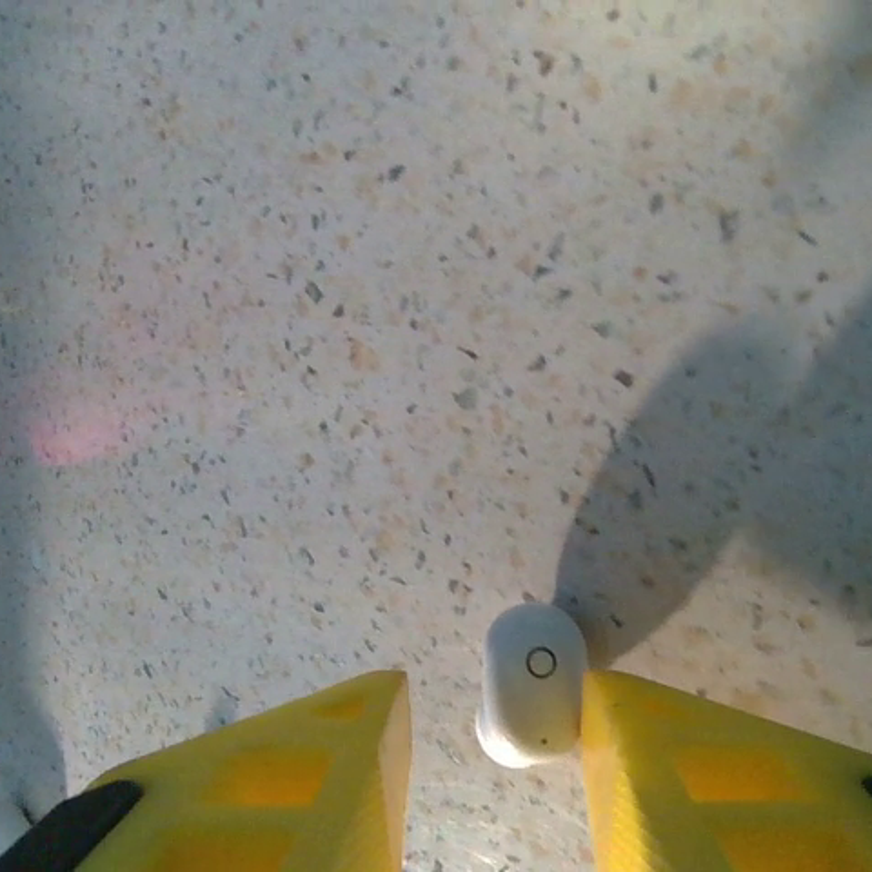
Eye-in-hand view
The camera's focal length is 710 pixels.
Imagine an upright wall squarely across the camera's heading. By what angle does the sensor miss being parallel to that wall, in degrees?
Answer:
48
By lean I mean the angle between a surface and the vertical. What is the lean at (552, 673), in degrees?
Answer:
46
